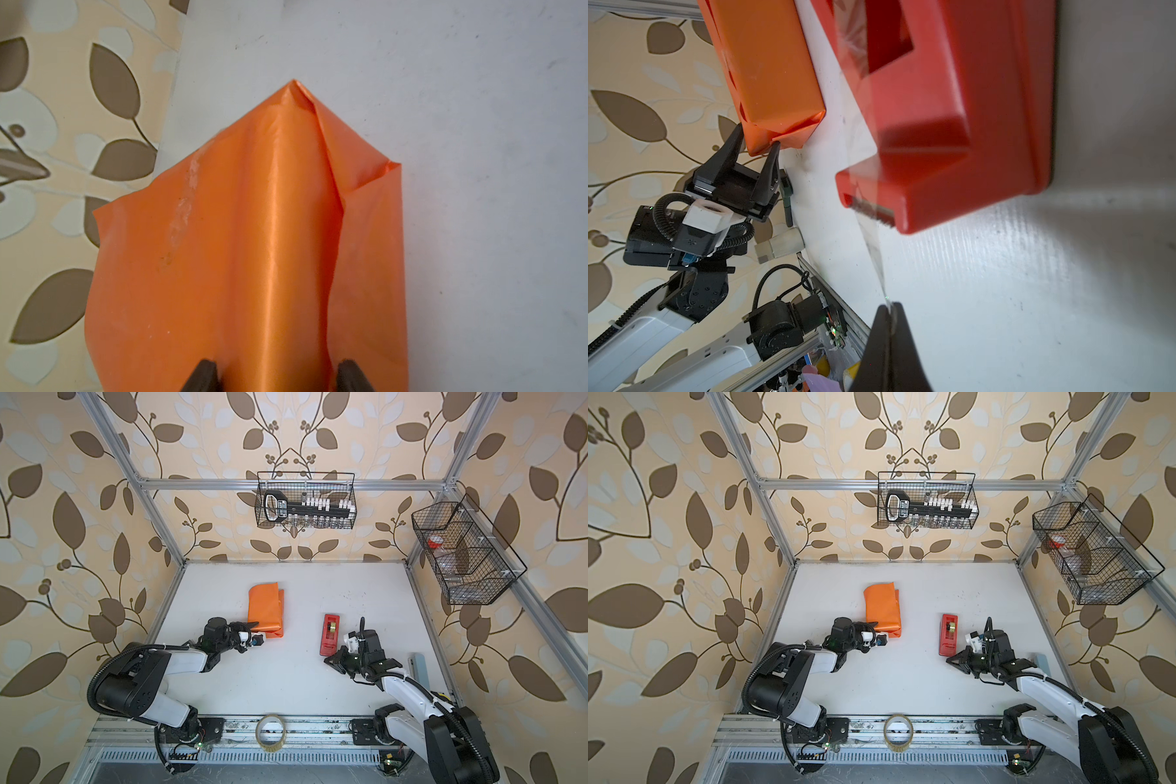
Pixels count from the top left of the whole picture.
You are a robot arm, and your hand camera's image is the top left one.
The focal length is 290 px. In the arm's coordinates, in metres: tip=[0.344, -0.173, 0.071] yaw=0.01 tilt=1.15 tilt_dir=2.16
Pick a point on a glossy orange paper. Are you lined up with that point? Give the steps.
Glossy orange paper: pixel (246, 245)
Going straight down, the gripper lands at: (276, 379)
Error right in the picture ≈ 0.003 m
Error up in the picture ≈ 0.038 m
Picture right, in the arm's axes = (cos(yaw), sin(yaw)) = (cos(0.01), sin(0.01)) = (1.000, 0.010)
Picture up, in the arm's axes = (-sin(yaw), cos(yaw)) = (-0.010, 1.000)
Move = error right × picture right + error up × picture up = 0.003 × (1.000, 0.010) + 0.038 × (-0.010, 1.000) = (0.003, 0.038) m
New position = tip + move = (0.344, -0.173) + (0.003, 0.038) = (0.347, -0.135) m
Length of the move = √(0.003² + 0.038²) = 0.038 m
Lined up (within 0.02 m)? 0.038 ≥ 0.02, so no
